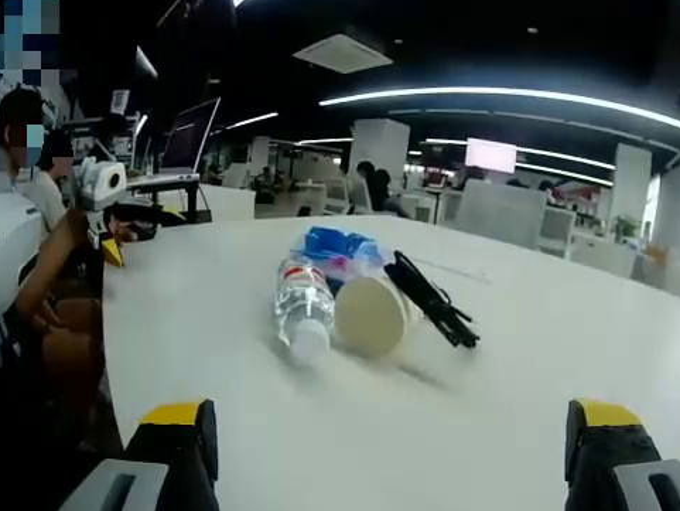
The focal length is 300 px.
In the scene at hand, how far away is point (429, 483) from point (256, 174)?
5524mm

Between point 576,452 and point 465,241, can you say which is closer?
point 576,452

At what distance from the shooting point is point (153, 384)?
19.2cm

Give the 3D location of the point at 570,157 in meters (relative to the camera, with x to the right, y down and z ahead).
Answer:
(4.057, -1.867, 4.020)

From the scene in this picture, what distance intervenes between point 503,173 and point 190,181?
352.1 centimetres

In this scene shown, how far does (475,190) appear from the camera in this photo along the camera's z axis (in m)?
1.46

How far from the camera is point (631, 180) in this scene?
3451mm

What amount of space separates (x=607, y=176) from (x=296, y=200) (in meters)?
5.80

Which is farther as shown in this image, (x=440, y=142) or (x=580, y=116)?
(x=440, y=142)

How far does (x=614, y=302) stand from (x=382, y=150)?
5.00 meters

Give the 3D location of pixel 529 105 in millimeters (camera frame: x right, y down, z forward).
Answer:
(2933, -2509, 3685)

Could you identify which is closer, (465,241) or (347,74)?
(465,241)

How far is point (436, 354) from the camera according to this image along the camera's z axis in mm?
273

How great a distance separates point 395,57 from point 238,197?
8.903ft

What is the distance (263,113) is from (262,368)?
233.12 inches

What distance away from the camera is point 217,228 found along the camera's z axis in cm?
79.3

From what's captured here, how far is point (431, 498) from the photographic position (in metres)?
0.12

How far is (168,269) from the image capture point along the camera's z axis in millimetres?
444

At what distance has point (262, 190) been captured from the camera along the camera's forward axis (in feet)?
16.93

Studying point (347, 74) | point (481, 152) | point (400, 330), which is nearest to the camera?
point (400, 330)

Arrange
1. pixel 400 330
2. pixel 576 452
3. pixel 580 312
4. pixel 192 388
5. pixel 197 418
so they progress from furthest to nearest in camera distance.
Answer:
pixel 580 312 > pixel 400 330 > pixel 192 388 > pixel 197 418 > pixel 576 452

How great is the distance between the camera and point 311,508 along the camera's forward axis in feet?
0.38

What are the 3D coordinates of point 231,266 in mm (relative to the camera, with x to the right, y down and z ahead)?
(-187, 17, 490)
